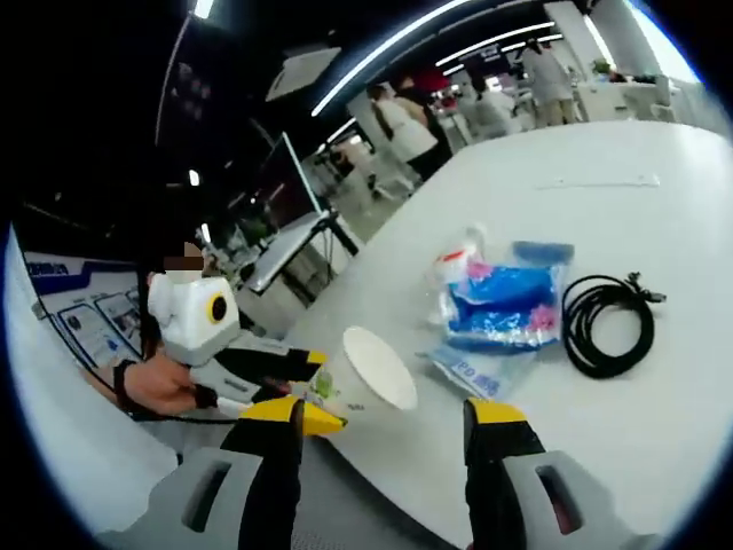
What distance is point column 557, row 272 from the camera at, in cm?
approx. 18.6 cm
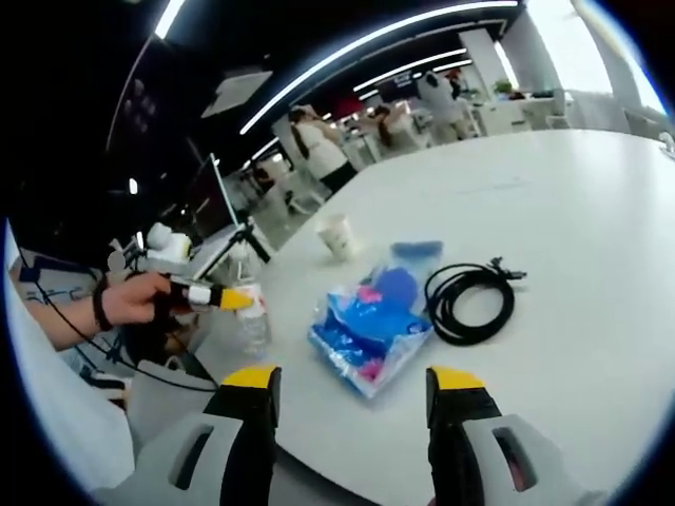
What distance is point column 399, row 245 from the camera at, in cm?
approx. 36.0 cm
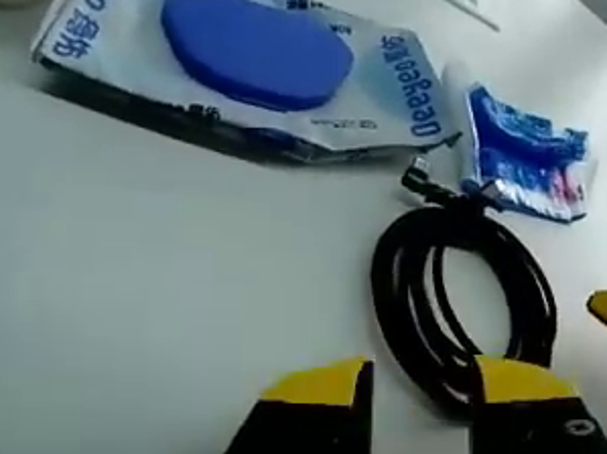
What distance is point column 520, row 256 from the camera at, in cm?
approx. 20.9 cm
